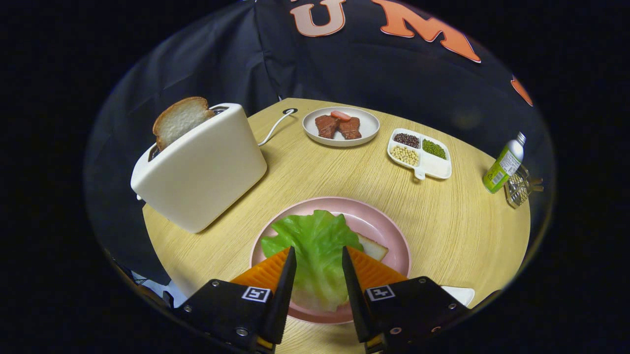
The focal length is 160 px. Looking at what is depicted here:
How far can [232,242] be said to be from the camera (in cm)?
22.0

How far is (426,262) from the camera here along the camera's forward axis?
17.4 centimetres

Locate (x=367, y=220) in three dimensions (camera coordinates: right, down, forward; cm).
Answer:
(6.8, 6.1, 22.2)

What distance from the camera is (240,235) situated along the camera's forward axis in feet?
0.76

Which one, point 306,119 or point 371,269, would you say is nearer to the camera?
point 371,269

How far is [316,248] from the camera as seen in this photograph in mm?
167

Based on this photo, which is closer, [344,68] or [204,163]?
[204,163]

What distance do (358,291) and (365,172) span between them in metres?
0.26

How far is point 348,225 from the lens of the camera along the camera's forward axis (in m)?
0.22

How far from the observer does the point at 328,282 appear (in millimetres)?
136

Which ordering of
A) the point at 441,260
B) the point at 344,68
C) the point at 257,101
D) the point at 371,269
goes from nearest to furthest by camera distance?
the point at 371,269 < the point at 441,260 < the point at 344,68 < the point at 257,101

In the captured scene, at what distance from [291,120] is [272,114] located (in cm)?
11.9

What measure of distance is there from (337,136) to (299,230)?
0.951 ft

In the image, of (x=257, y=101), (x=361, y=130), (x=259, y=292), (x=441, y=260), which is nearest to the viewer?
(x=259, y=292)

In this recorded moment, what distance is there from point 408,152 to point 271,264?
0.35 metres

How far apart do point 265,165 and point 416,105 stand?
575 millimetres

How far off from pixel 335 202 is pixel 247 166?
161mm

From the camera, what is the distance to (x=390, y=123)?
43.5 cm

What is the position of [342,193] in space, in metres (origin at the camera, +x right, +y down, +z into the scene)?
(0.039, 0.020, 0.278)

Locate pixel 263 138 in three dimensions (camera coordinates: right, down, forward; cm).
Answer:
(-16.1, -14.7, 42.5)

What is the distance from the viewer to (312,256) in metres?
0.16

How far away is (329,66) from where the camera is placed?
0.56 m

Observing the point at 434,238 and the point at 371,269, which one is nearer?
the point at 371,269
